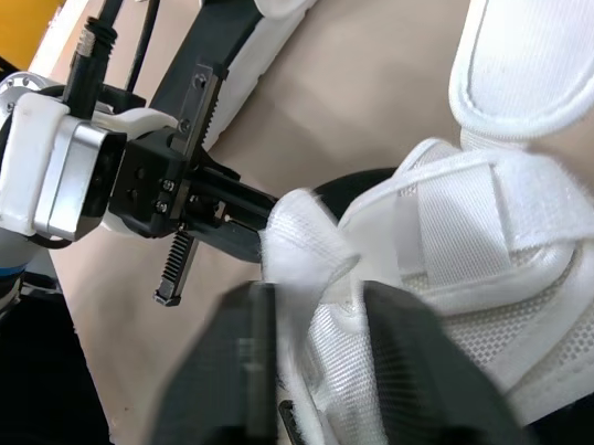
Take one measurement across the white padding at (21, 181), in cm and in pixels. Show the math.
True size ~ 4.6 cm
Opposite edges: (8, 230), (45, 97)
Size in pixels = sqrt((45 - 8)**2 + (230 - 97)**2) = 138 px
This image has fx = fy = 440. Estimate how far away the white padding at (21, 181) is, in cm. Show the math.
Depth = focal length * true size / size in pixels = 440 * 4.6 / 138 = 14.7 cm
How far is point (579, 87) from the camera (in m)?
0.11
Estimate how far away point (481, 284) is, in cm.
10.3
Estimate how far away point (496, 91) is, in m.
0.13
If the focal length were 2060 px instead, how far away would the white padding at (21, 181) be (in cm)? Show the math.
Depth = focal length * true size / size in pixels = 2060 * 4.6 / 138 = 68.7 cm
